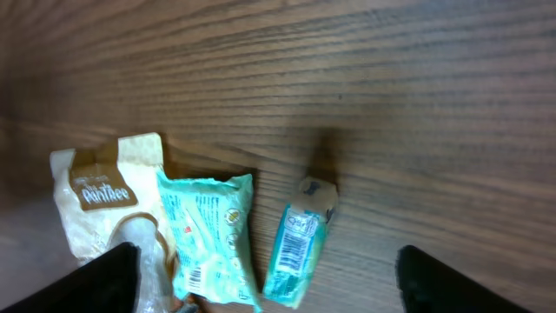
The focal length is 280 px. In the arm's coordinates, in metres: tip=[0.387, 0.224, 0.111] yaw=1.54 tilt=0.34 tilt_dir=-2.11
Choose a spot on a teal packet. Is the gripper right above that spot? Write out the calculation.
Teal packet: pixel (301, 233)
Where the gripper would land: (324, 163)
Offset right in the picture: about -0.004 m
Offset up in the picture: about -0.027 m
Picture right, in the arm's axes = (cos(yaw), sin(yaw)) = (cos(1.54), sin(1.54)) = (0.031, 1.000)
Picture up, in the arm's axes = (-sin(yaw), cos(yaw)) = (-1.000, 0.031)
Move = offset right * picture right + offset up * picture up = -0.004 * (0.031, 1.000) + (-0.027) * (-1.000, 0.031) = (0.027, -0.005) m
Target = tip + move = (0.387, 0.224) + (0.027, -0.005) = (0.414, 0.219) m
Length of the move = sqrt(0.027^2 + (-0.005)^2) = 0.027 m
Lined up (within 0.02 m)? 0.027 >= 0.02, so no
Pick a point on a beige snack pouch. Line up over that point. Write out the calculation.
Beige snack pouch: pixel (107, 194)
Where the gripper would land: (324, 163)
Offset right in the picture: about -0.202 m
Offset up in the picture: about -0.047 m
Picture right, in the arm's axes = (cos(yaw), sin(yaw)) = (cos(1.54), sin(1.54)) = (0.031, 1.000)
Picture up, in the arm's axes = (-sin(yaw), cos(yaw)) = (-1.000, 0.031)
Move = offset right * picture right + offset up * picture up = -0.202 * (0.031, 1.000) + (-0.047) * (-1.000, 0.031) = (0.041, -0.203) m
Target = tip + move = (0.387, 0.224) + (0.041, -0.203) = (0.428, 0.021) m
Length of the move = sqrt(0.041^2 + (-0.203)^2) = 0.207 m
Lined up already (within 0.02 m)? 0.207 >= 0.02, so no
